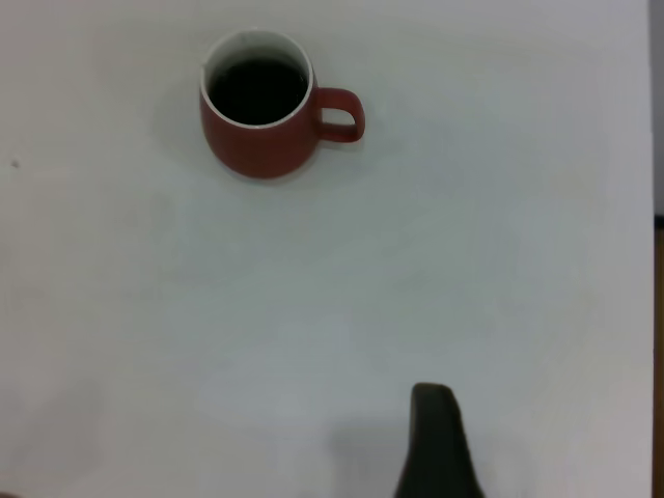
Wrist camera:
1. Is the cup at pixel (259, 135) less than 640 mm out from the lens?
yes
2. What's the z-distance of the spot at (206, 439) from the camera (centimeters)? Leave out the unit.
46.5
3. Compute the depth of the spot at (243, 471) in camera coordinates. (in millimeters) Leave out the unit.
460
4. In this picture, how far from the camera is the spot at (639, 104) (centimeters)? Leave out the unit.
56.8
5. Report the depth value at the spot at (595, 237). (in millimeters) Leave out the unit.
528
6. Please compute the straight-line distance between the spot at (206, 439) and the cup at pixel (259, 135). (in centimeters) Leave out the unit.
22.5
